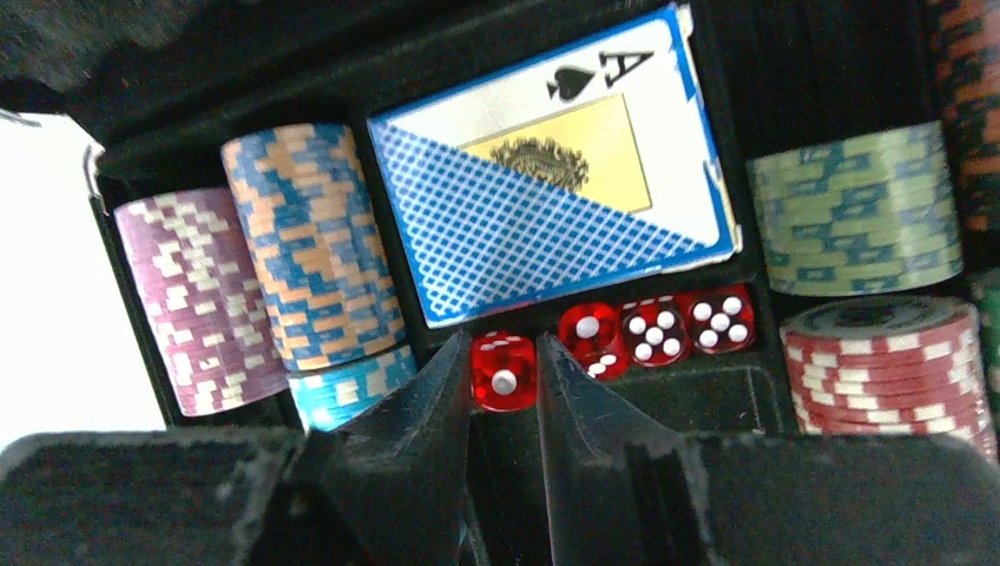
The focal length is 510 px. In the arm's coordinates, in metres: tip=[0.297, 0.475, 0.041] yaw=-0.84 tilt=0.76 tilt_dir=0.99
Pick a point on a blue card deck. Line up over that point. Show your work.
Blue card deck: at (543, 165)
Going straight down, the gripper lands at: (501, 344)
Gap right in the image ≈ 0.012 m
Gap up in the image ≈ 0.051 m
Image right, in the arm's axes = (cos(yaw), sin(yaw)) = (cos(-0.84), sin(-0.84)) = (0.667, -0.745)
Image up, in the arm's axes = (-sin(yaw), cos(yaw)) = (0.745, 0.667)
Move = gap right * image right + gap up * image up = 0.012 * (0.667, -0.745) + 0.051 * (0.745, 0.667) = (0.046, 0.025) m
New position = tip + move = (0.297, 0.475) + (0.046, 0.025) = (0.343, 0.500) m
Length of the move = sqrt(0.046^2 + 0.025^2) = 0.052 m
Lined up to begin with (within 0.02 m)? 0.052 >= 0.02, so no
